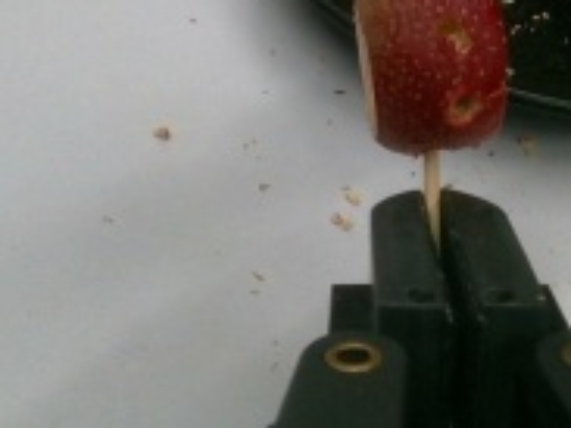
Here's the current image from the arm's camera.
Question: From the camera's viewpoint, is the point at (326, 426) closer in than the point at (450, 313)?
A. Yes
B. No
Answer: A

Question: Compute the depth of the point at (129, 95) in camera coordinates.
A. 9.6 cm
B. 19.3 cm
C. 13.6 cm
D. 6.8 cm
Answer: B

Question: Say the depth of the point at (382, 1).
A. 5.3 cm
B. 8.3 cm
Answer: B

